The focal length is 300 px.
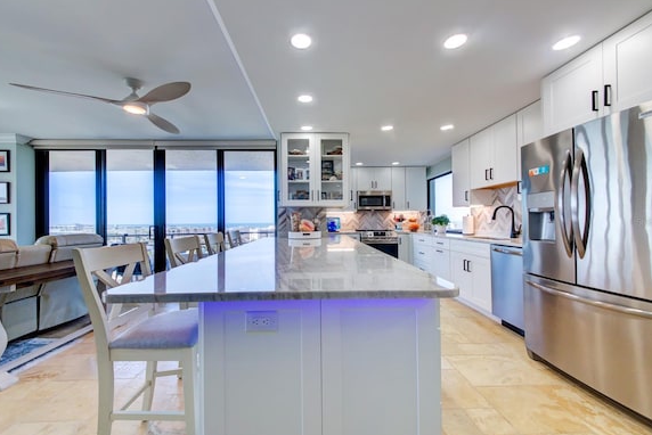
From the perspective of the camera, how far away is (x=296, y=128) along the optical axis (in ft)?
13.0

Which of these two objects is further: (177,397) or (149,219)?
(149,219)

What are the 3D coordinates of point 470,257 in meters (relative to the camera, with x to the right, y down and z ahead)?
(1.71, 0.49, 3.64)

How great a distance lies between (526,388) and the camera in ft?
6.47

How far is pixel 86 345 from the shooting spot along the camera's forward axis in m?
2.56

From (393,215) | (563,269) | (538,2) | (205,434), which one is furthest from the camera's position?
(393,215)

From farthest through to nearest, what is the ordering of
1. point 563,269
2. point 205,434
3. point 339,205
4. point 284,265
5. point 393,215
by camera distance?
point 393,215 > point 339,205 > point 563,269 > point 284,265 > point 205,434

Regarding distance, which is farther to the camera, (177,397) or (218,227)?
(218,227)

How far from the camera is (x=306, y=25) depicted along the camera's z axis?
186cm

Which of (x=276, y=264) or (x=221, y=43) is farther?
(x=221, y=43)

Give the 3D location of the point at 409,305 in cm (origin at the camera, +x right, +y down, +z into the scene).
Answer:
(28, 30, 102)

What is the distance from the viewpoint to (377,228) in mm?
6109

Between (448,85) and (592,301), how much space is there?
76.5 inches

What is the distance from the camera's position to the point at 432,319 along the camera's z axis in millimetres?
1019

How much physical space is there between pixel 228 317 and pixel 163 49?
2.27 meters

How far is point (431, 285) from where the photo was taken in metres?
0.95

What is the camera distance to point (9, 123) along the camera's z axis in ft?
12.8

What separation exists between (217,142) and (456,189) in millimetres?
3818

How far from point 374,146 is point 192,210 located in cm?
321

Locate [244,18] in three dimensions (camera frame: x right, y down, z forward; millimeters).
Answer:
(-494, -1191, 1787)

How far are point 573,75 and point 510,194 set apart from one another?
1808 mm

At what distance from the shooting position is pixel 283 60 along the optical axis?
2.26 metres

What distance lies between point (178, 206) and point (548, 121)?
500 cm
